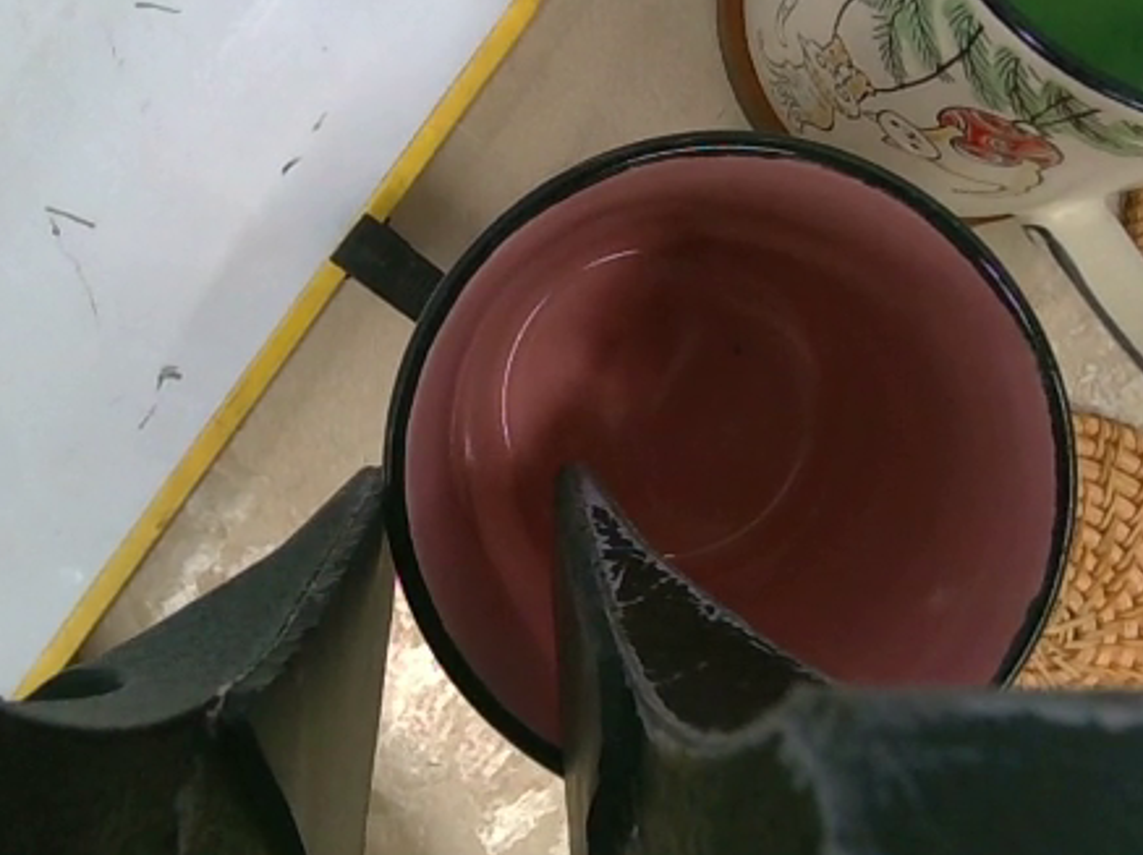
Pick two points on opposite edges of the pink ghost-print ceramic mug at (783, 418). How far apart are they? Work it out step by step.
Real span ≈ 8.7 cm
Endpoints: (391, 498), (1054, 363)
Span in the image = sqrt((1054 - 391)^2 + (498 - 363)^2) = 677 px
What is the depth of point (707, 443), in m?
0.18
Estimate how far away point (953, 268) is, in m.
0.13
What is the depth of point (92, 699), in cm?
6.7
